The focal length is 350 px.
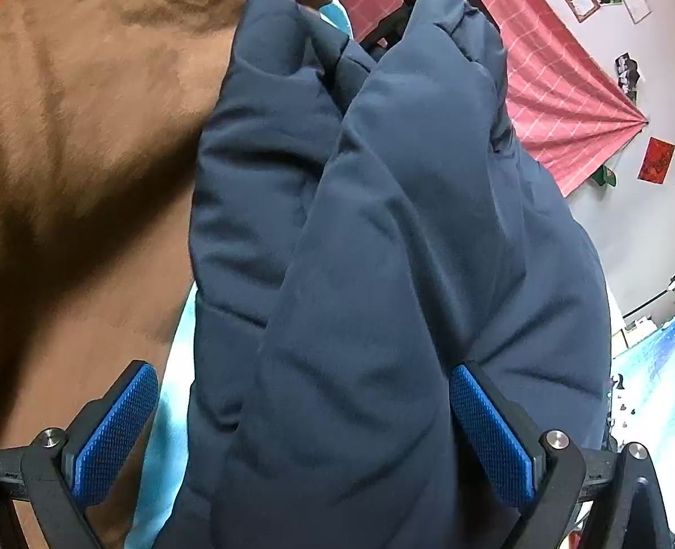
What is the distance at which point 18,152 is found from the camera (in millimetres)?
65

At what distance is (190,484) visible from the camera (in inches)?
3.29

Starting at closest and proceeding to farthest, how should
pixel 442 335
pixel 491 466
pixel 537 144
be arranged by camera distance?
pixel 491 466 < pixel 442 335 < pixel 537 144

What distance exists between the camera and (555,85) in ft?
4.240

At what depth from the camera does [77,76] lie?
0.256 ft

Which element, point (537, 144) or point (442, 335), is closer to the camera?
point (442, 335)

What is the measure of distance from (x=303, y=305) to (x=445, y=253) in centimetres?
4.1

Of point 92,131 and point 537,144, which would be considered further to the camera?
point 537,144

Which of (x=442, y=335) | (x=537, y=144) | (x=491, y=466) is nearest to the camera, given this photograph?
(x=491, y=466)

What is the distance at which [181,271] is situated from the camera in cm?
10.8

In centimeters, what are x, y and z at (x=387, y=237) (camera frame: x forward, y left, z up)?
(8.2, -1.2, 0.9)

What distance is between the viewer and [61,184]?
0.080 metres

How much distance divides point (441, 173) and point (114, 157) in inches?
4.04

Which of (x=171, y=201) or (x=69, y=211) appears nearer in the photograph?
(x=69, y=211)

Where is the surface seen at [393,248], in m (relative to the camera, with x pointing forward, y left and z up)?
(0.083, -0.014, 0.006)

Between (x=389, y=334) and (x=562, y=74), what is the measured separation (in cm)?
191.2

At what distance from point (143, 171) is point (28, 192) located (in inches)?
1.66

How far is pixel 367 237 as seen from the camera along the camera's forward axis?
0.081m

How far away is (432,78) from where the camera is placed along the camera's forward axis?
8.8 cm

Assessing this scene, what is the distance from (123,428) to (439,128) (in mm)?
116

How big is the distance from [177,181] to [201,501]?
4.37 inches

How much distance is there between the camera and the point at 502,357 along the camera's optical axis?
0.345ft

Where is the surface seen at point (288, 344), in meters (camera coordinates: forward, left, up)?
(0.078, 0.011, -0.016)
